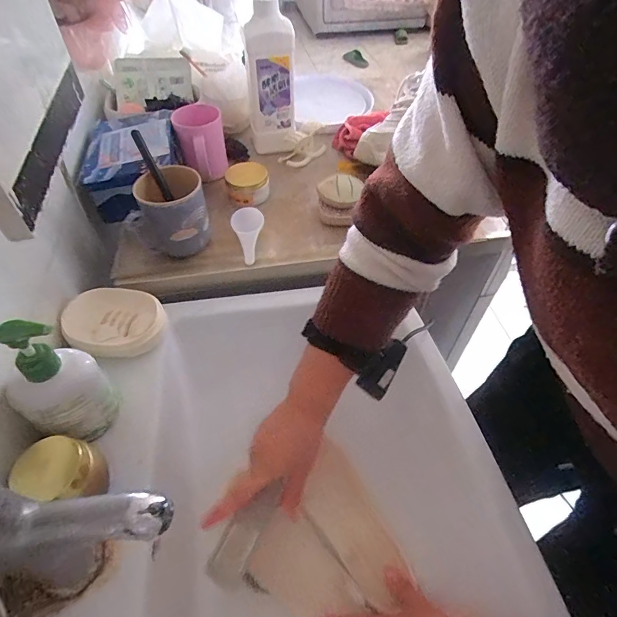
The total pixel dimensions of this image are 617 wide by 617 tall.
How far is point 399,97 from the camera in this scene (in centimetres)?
66.2

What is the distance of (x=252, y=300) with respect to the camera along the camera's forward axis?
57.3cm

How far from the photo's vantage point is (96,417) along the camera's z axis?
1.351 feet

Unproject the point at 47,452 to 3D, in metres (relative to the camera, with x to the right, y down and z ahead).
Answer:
(-0.250, 0.137, 0.390)

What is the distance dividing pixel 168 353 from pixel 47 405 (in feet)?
0.531

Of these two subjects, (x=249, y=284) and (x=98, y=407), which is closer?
(x=98, y=407)

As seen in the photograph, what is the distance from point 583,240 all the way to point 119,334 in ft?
1.568

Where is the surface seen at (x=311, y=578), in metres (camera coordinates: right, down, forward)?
(0.003, 0.298, 0.466)

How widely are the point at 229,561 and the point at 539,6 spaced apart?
1.567 ft

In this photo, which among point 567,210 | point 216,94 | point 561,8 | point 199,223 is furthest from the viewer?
point 216,94

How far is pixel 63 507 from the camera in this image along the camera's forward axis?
281mm

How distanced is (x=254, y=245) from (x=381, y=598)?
437mm

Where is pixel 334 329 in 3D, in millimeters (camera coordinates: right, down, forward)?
(26, 20, 410)

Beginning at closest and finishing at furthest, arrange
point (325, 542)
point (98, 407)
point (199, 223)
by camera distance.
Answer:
point (98, 407) < point (325, 542) < point (199, 223)

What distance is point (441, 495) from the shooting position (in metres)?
0.448

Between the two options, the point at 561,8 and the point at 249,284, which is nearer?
the point at 561,8

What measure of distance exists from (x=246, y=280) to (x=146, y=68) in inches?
18.16

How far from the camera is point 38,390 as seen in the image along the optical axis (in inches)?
14.23

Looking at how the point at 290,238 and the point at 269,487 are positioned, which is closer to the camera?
the point at 269,487

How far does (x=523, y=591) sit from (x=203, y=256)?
1.651 feet

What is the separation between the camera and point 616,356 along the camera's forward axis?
208 millimetres

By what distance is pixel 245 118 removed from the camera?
0.770 meters

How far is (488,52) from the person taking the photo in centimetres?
21.4
